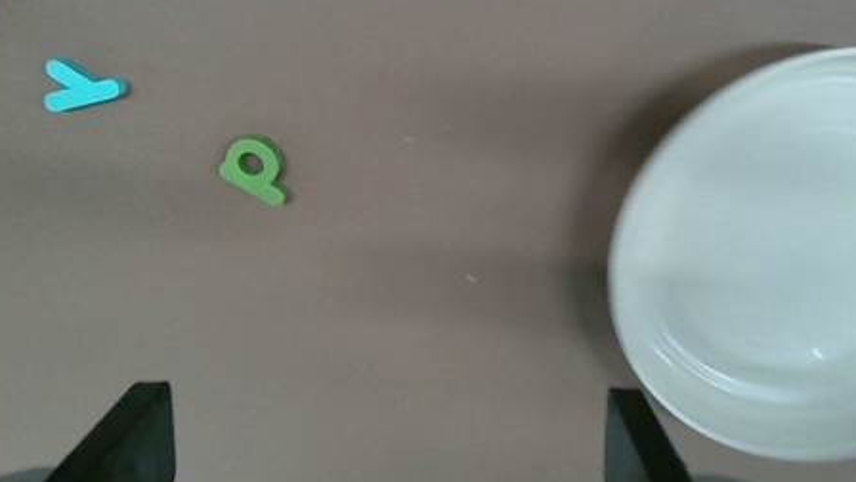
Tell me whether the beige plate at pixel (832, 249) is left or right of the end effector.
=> Right
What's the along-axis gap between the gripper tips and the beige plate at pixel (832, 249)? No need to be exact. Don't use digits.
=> Seven inches
